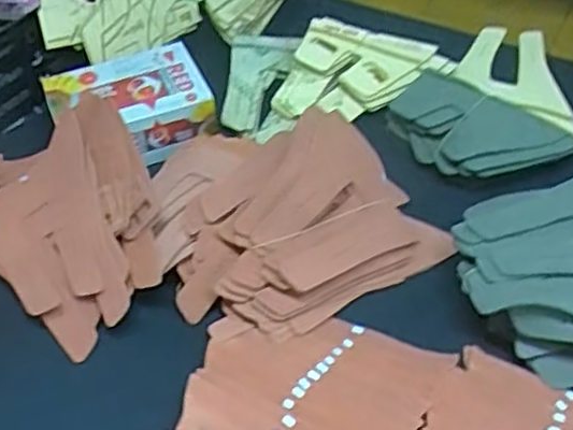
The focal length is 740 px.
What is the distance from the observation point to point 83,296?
0.626 metres

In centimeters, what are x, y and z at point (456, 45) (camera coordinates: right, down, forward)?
(20.2, -20.1, 88.0)

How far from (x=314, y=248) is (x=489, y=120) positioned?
0.255 metres

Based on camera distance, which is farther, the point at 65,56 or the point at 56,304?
the point at 65,56

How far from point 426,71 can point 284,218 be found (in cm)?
29.9

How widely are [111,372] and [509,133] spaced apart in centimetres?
44.5

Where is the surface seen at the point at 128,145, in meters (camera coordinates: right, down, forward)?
(-0.153, -0.067, 0.714)

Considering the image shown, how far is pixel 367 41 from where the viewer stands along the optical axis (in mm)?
858

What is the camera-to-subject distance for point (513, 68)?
0.872 m

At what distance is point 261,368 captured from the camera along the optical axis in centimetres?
57.3

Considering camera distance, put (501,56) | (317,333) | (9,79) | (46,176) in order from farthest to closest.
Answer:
(501,56), (9,79), (46,176), (317,333)

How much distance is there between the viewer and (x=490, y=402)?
566 millimetres

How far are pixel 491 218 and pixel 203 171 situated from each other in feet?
0.898

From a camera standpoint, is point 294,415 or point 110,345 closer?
point 294,415

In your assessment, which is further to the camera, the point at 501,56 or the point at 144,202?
the point at 501,56

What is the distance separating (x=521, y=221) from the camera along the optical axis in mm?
629

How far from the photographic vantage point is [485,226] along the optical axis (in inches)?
24.97

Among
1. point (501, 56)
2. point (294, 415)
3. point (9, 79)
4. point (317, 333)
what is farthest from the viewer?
point (501, 56)

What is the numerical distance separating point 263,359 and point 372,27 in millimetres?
458

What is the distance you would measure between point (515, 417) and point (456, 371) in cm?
5.8

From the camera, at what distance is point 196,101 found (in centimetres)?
76.1

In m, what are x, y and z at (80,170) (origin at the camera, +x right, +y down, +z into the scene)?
(-0.194, -0.042, 0.690)

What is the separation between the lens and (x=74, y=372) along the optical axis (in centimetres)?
62.6
